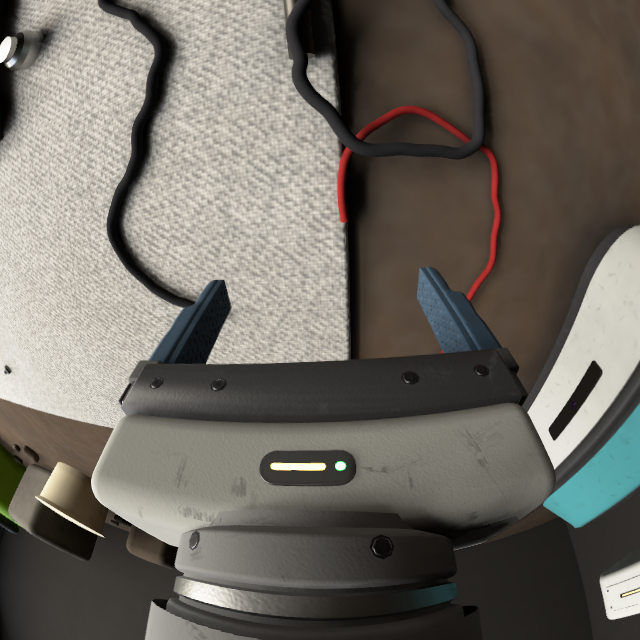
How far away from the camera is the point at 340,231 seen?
271mm

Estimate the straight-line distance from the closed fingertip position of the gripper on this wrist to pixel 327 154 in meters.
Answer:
0.14

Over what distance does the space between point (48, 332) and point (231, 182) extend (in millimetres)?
446

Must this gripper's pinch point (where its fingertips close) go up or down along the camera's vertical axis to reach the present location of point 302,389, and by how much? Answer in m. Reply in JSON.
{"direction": "down", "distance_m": 0.036}

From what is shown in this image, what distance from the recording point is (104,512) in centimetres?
84.2

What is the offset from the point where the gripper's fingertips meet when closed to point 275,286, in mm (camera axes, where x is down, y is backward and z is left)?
(-17, -144, 49)

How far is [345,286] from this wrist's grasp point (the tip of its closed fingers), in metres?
0.15

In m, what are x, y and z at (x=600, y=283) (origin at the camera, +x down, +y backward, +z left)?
(-0.042, -0.220, -0.322)

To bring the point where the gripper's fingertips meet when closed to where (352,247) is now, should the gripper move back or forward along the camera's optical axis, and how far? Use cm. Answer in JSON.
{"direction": "forward", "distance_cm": 13.2}

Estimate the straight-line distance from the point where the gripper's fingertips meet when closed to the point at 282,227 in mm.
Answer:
134

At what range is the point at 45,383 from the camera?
17.68 inches

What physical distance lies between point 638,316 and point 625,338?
29 millimetres

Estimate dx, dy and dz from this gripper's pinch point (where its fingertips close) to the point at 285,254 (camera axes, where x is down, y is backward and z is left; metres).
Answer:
(-0.047, -0.123, 0.036)

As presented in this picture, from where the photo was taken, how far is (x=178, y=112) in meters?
0.20

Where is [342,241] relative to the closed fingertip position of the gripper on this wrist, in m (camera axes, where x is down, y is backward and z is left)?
(-0.058, -0.114, -0.021)

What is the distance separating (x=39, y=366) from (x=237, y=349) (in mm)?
514

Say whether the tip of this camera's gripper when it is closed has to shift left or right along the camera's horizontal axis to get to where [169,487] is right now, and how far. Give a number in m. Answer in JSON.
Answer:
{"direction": "left", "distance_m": 0.032}

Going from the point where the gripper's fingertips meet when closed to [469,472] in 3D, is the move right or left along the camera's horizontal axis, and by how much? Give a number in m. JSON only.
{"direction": "right", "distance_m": 0.028}

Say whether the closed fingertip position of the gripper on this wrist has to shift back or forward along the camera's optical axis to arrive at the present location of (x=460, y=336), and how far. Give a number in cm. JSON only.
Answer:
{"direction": "back", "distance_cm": 5.9}

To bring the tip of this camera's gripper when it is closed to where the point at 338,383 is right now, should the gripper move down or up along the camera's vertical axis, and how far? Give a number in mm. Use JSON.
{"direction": "down", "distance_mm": 34}
